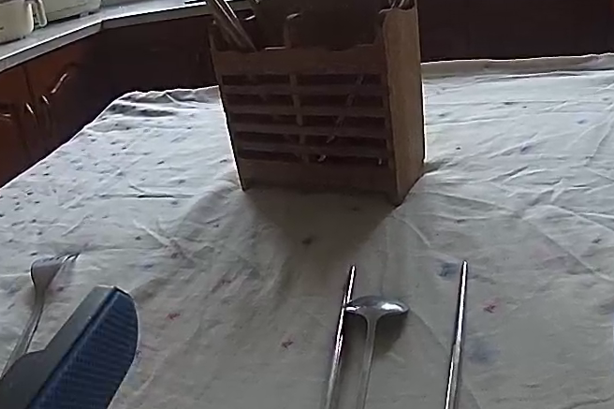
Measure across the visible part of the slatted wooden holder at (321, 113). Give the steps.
True size: about 15.8 cm
Edges: (217, 82), (419, 71)
Apparent size = sqrt((419 - 217)^2 + (82 - 71)^2) = 202 px
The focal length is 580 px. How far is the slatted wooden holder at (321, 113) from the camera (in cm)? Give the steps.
Depth = focal length * true size / apparent size = 580 * 15.8 / 202 = 45.4 cm
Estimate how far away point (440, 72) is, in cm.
71.1
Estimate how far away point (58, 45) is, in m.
1.39
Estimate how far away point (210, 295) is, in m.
0.33
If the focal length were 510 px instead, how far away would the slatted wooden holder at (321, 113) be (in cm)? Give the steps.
Depth = focal length * true size / apparent size = 510 * 15.8 / 202 = 39.9 cm
